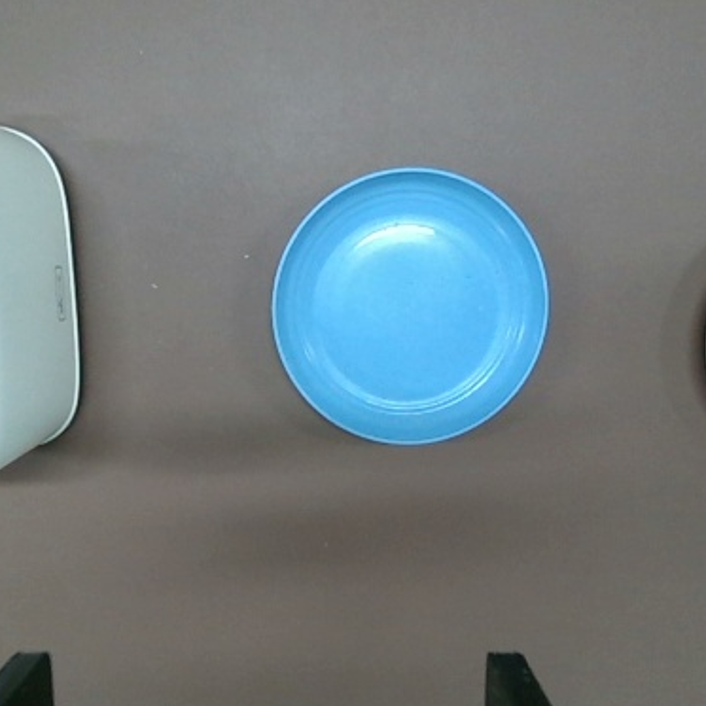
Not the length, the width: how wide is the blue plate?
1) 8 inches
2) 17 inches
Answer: 1
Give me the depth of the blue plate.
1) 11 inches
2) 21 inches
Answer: 2
